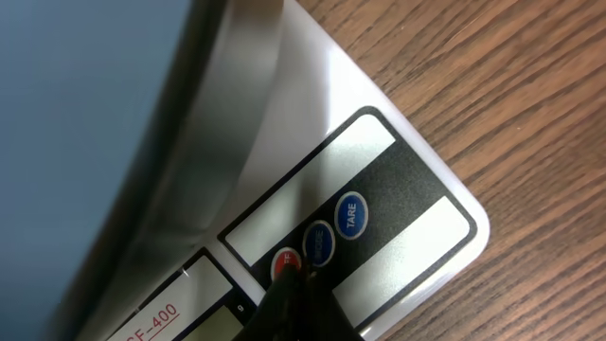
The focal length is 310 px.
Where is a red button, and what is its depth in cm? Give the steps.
Position in the image: (287, 256)
Endpoints: (270, 267), (298, 255)
Apparent size = sqrt((298 - 270)^2 + (267 - 255)^2) = 30 px
Physical size: about 1.0 cm
Depth = focal length * physical size / apparent size = 310 * 1.0 / 30 = 10.3 cm
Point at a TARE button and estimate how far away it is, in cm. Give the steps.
Position in the image: (352, 207)
Endpoints: (351, 191), (351, 240)
Apparent size = 240 - 191 = 49 px
Physical size: about 1.6 cm
Depth = focal length * physical size / apparent size = 310 * 1.6 / 49 = 10.1 cm
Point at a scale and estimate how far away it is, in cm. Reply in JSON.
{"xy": [347, 183], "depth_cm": 10.1}
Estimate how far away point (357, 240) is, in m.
0.101
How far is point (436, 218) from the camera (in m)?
0.099
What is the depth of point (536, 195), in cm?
11.0
